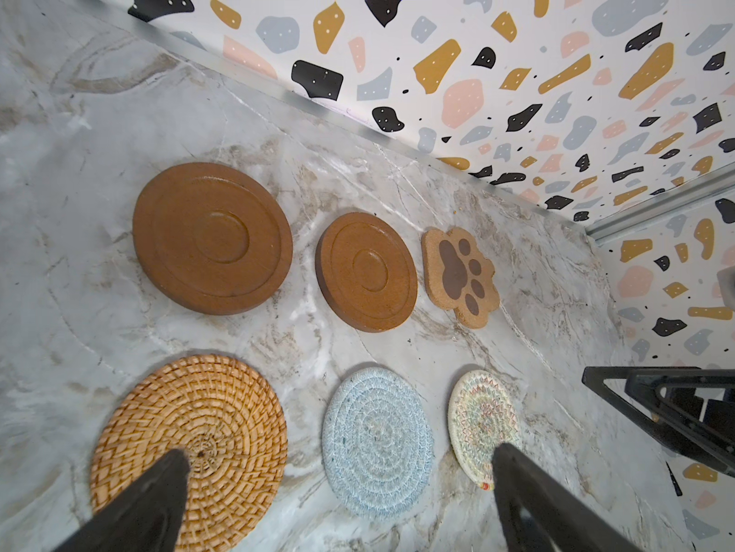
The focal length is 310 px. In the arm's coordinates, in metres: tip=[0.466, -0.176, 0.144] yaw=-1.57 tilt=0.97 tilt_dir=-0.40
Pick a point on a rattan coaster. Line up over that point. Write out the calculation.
Rattan coaster: pixel (204, 407)
Where the gripper would land: (234, 450)
Offset right in the image ≈ -0.021 m
Offset up in the image ≈ 0.023 m
Image right, in the arm's axes = (cos(yaw), sin(yaw)) = (cos(-1.57), sin(-1.57)) = (0.001, -1.000)
Image up, in the arm's axes = (-sin(yaw), cos(yaw)) = (1.000, 0.001)
Move = offset right * image right + offset up * image up = -0.021 * (0.001, -1.000) + 0.023 * (1.000, 0.001) = (0.023, 0.021) m
Goal = tip + move = (0.466, -0.176) + (0.023, 0.021) = (0.489, -0.155) m
Distance to move = sqrt(0.023^2 + 0.021^2) = 0.031 m
Lined up already (within 0.02 m)? 0.031 >= 0.02, so no
